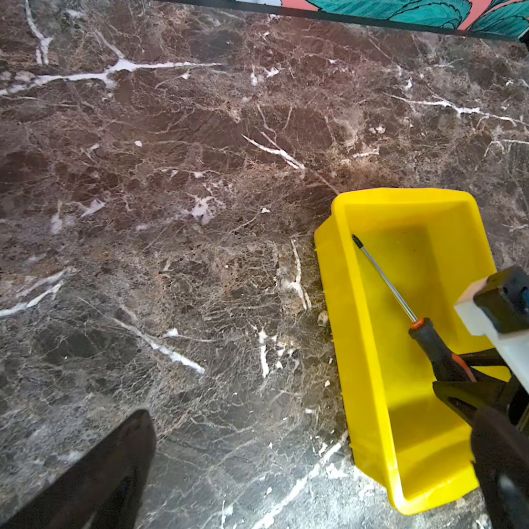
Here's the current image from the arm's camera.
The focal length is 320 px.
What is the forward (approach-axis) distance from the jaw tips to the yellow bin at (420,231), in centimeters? 30.9 centimeters.
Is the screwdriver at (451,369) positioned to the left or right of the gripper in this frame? Right.
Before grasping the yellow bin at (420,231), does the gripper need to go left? No.
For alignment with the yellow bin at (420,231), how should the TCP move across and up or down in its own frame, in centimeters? Right: 14.2 centimeters and down: 8.3 centimeters.
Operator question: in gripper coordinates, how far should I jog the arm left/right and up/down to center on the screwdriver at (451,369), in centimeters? Right: 12.9 centimeters and down: 13.8 centimeters.
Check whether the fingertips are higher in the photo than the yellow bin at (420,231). No.
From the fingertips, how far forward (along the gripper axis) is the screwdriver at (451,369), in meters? 0.149 meters.
